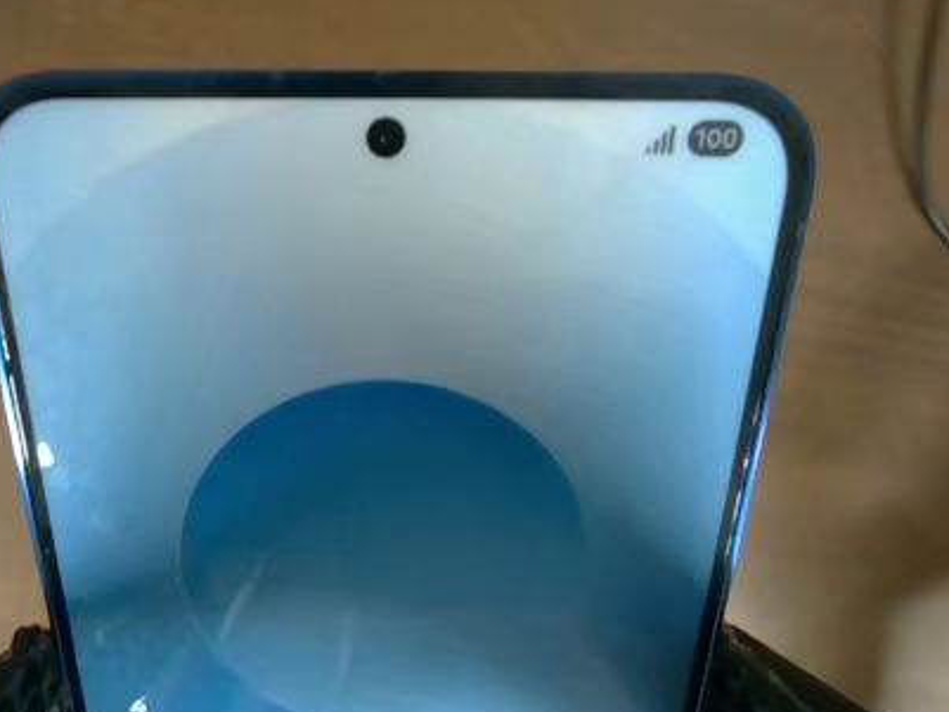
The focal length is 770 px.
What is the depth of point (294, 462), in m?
0.078
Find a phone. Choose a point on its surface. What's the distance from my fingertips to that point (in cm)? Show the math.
Where the fingertips would meet: pixel (384, 671), depth ≈ 9.5 cm
Phone: pixel (386, 299), depth ≈ 7.3 cm
Forward = object depth - fingertip depth = 7.3 - 9.5 = -2.2 cm
Right of the fingertips ≈ 0.0 cm
Down from the fingertips ≈ -4.3 cm
Straight-line distance = √(forward² + right² + down²) = √((-2.2)² + 0.0² + (-4.3)²) = 4.8 cm
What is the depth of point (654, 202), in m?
0.069
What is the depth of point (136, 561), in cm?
8.1
